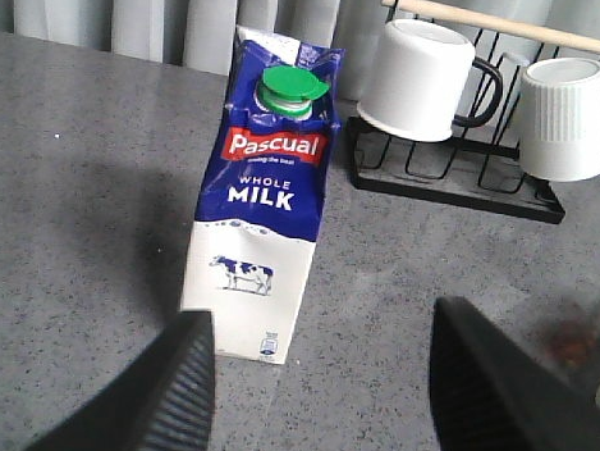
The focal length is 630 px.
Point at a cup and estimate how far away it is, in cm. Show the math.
Location: (563, 119)
Endpoints: (578, 58), (578, 180)
Apparent span = 180 − 58 = 122 px
Physical span ≈ 11.5 cm
Depth = focal length × physical span ÷ apparent span = 630 × 11.5 ÷ 122 = 59.4 cm
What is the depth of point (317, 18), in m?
0.760
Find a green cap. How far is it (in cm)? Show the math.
Location: (287, 90)
Endpoints: (261, 81), (315, 99)
Apparent span = √((315 − 261)² + (99 − 81)²) = 57 px
Physical span ≈ 2.9 cm
Depth = focal length × physical span ÷ apparent span = 630 × 2.9 ÷ 57 = 32.1 cm
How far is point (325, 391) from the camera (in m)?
0.410
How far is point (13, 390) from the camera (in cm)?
36.0
